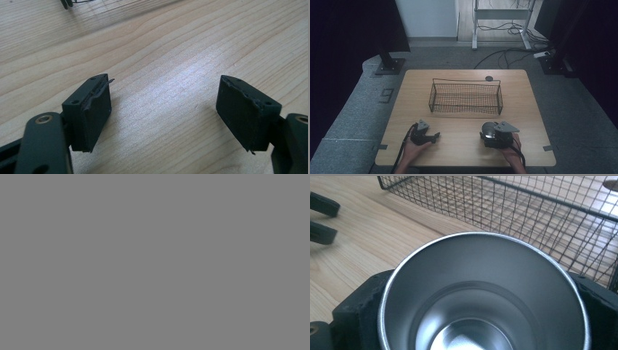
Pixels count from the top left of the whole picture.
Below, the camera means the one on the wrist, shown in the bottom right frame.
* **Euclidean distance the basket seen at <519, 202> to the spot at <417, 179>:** 0.20 metres
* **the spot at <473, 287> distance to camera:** 0.10 metres
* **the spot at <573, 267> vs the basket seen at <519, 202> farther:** the basket seen at <519, 202>
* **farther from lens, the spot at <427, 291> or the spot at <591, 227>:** the spot at <591, 227>
